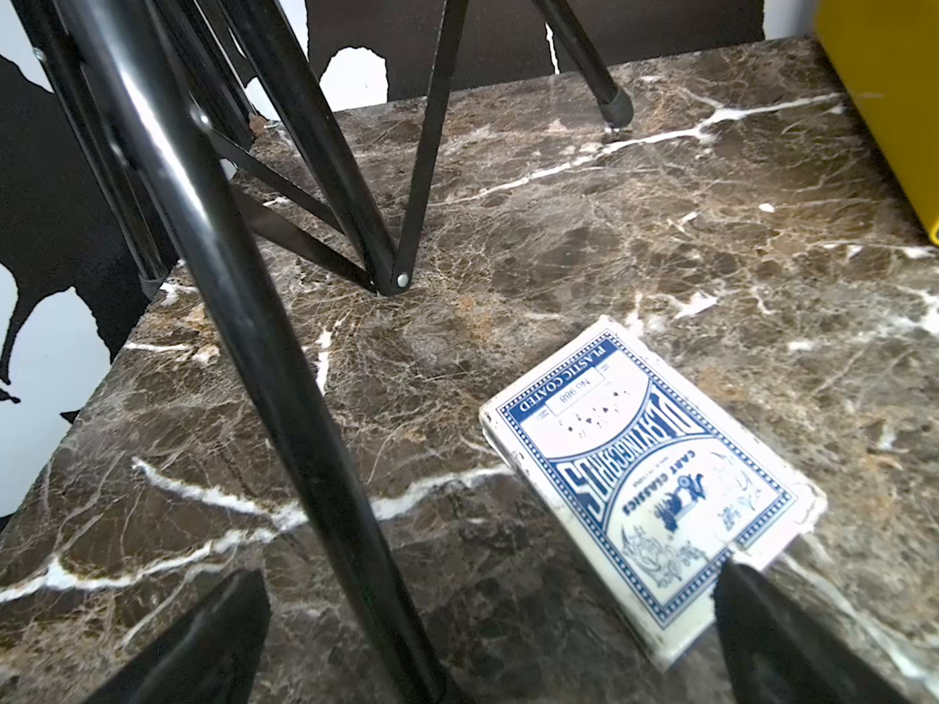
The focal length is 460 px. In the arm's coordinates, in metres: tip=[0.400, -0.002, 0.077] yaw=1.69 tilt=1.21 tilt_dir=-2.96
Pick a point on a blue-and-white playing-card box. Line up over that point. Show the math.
Blue-and-white playing-card box: at (670, 495)
Where the gripper would land: (520, 646)
Gap right in the image ≈ 0.050 m
Gap up in the image ≈ 0.032 m
Image right, in the arm's axes = (cos(yaw), sin(yaw)) = (cos(1.69), sin(1.69)) = (-0.119, 0.993)
Image up, in the arm's axes = (-sin(yaw), cos(yaw)) = (-0.993, -0.119)
Move = gap right × image right + gap up × image up = 0.050 × (-0.119, 0.993) + 0.032 × (-0.993, -0.119) = (-0.038, 0.046) m
Target = tip + move = (0.400, -0.002) + (-0.038, 0.046) = (0.362, 0.044) m
Distance to move = √((-0.038)² + 0.046²) = 0.060 m
Lined up to begin with (within 0.02 m)? 0.060 ≥ 0.02, so no
